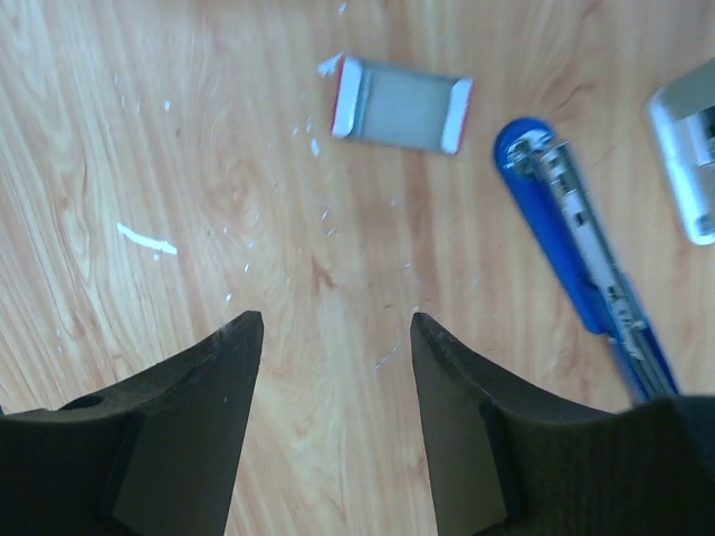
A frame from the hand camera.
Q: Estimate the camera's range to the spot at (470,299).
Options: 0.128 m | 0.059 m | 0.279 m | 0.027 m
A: 0.279 m
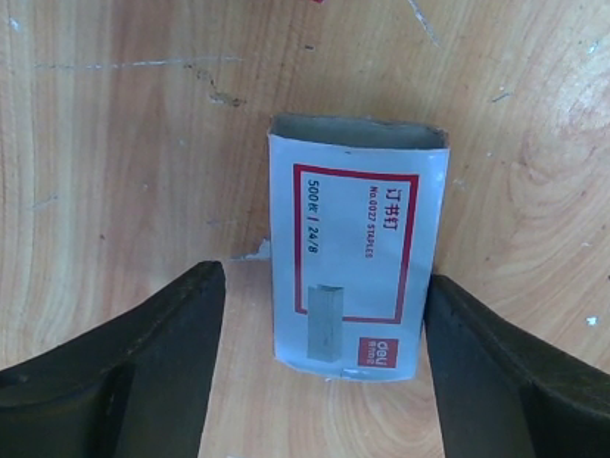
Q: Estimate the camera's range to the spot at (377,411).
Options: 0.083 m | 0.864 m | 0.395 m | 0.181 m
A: 0.181 m
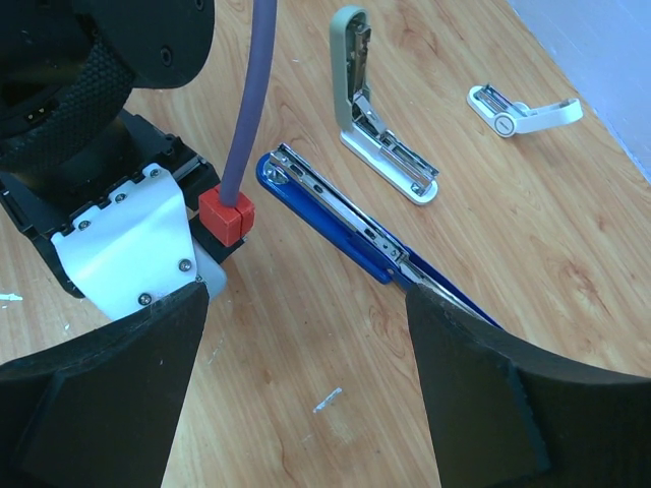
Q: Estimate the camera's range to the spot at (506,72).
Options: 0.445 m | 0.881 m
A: 0.445 m
